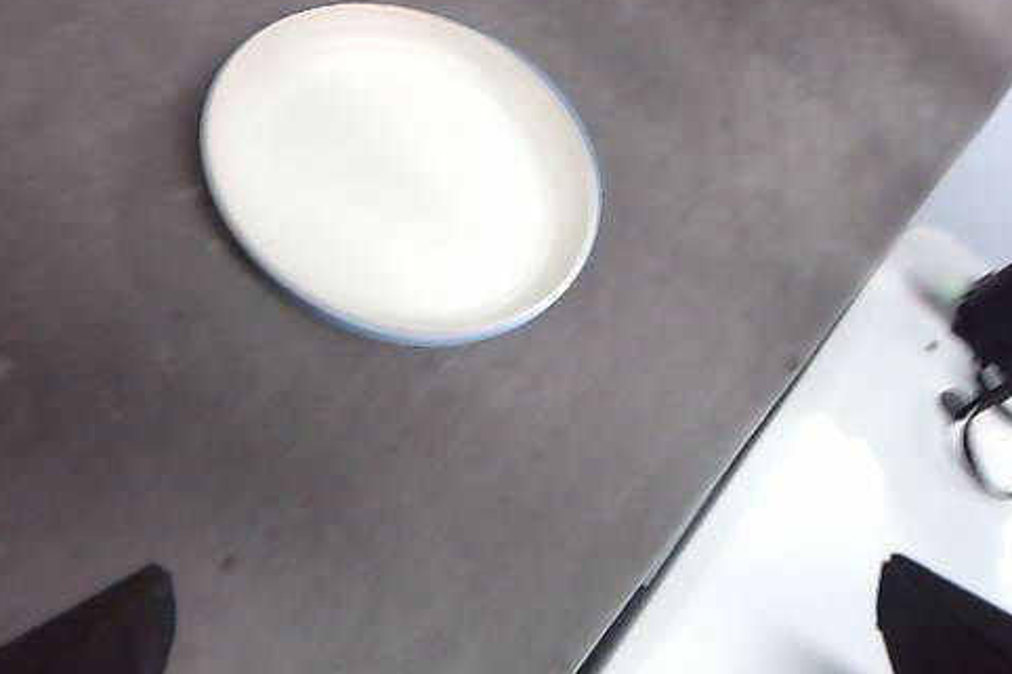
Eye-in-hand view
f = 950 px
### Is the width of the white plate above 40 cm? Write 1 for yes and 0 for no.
0

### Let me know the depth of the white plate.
around 51.3 cm

